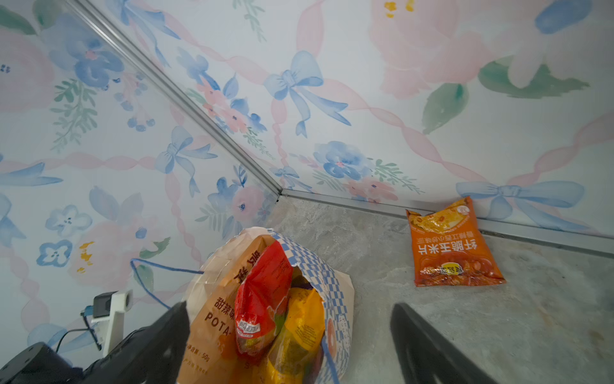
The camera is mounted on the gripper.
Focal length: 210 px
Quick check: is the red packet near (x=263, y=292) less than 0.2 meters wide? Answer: Yes.
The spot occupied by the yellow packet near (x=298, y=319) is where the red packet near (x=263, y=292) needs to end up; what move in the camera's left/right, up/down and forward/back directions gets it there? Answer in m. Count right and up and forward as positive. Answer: (+0.056, -0.033, -0.014)
